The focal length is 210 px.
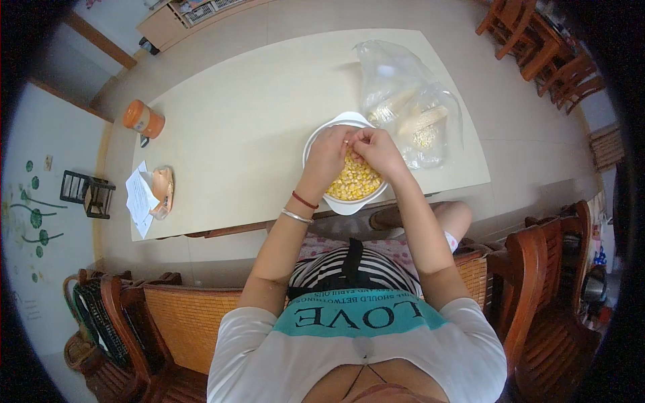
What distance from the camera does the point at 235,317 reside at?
244 millimetres

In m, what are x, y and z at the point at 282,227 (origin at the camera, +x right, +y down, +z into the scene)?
(-0.056, 0.031, 0.348)

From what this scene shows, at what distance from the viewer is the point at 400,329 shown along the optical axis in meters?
0.217

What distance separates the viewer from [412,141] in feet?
1.442

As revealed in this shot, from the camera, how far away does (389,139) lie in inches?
12.56

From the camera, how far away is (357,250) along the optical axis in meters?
0.411

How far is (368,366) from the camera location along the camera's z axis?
0.165 meters

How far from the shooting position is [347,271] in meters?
0.351

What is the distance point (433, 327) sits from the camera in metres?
0.200

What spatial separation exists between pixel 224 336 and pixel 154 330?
1.005m

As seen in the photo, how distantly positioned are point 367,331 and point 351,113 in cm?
37.7

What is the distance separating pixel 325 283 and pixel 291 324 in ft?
0.412

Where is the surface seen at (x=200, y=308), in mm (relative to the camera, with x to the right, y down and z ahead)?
(-458, 395, 659)

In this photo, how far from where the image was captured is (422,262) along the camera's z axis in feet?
1.074

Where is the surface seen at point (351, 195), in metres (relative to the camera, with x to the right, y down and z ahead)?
(0.070, -0.027, 0.390)

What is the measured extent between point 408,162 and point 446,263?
0.233m
